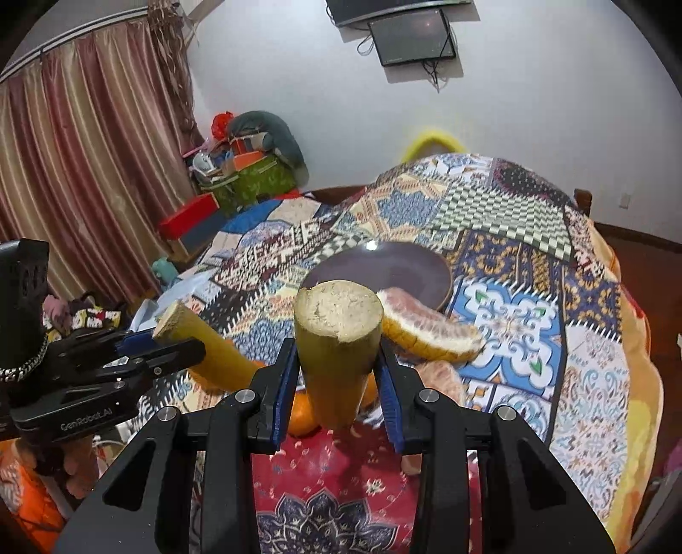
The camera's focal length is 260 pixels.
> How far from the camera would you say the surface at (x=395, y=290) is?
It's roughly 26.4cm from the lens.
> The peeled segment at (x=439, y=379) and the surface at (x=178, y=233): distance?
Around 115.1cm.
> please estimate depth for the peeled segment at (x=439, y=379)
Somewhere near 19.4cm.
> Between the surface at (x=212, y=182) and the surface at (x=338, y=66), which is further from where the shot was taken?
Probably the surface at (x=212, y=182).
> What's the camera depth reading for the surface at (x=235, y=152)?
151.2cm.
